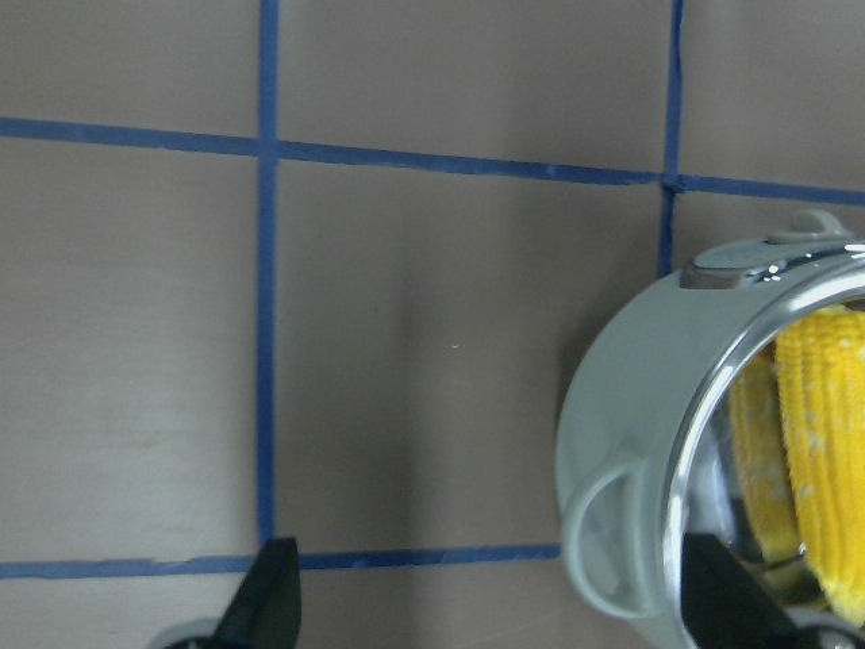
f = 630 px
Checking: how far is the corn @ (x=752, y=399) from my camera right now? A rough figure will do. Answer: 36 centimetres
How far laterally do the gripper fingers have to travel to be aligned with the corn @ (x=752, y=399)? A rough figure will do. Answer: right 17 centimetres
